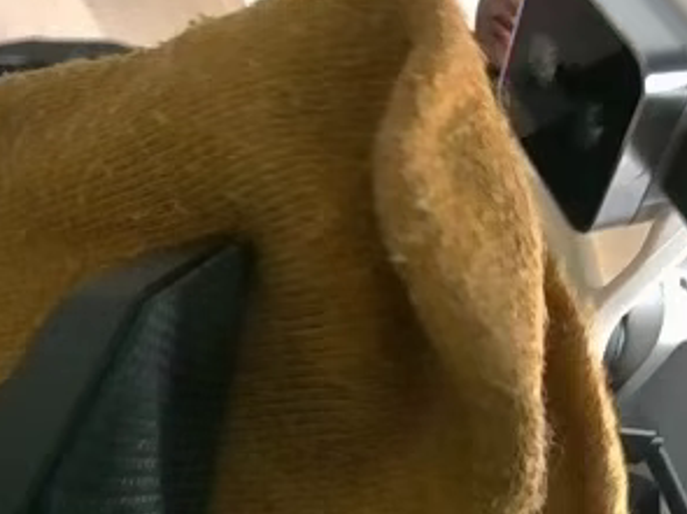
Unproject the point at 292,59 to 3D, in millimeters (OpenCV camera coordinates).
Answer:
(-5, -21, 97)

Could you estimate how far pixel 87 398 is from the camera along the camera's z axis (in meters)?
0.069

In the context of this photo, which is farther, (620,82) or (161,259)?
(620,82)

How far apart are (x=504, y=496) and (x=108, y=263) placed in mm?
52

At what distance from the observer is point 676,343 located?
0.216 meters

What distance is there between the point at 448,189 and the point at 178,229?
34 mm

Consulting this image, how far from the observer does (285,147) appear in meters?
0.096

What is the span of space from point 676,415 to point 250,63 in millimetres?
164

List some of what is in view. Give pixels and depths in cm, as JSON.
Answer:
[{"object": "sock", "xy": [357, 336], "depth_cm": 9.5}]

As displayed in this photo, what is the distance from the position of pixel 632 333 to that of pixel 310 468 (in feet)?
0.444

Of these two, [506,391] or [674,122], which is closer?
[506,391]

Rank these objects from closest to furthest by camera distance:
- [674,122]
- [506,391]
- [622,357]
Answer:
[506,391]
[674,122]
[622,357]

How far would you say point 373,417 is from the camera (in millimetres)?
94

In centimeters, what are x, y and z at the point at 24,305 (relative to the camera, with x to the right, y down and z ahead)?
(-3.6, 0.6, 11.1)

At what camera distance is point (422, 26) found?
0.301ft

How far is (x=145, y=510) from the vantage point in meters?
0.076

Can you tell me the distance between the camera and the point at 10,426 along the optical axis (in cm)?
6.7

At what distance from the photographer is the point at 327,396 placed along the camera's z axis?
0.314ft
